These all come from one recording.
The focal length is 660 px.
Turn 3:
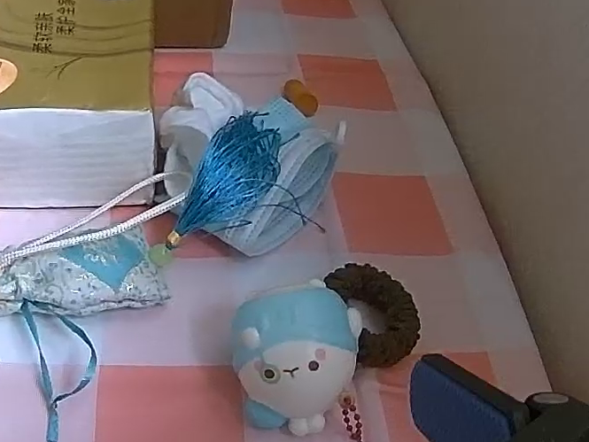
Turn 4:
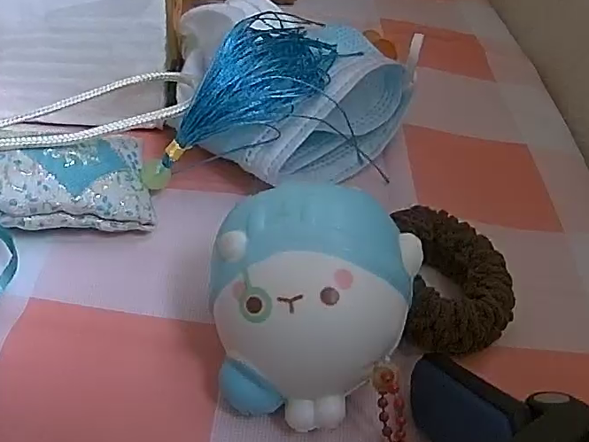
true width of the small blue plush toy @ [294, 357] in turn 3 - 4.5cm
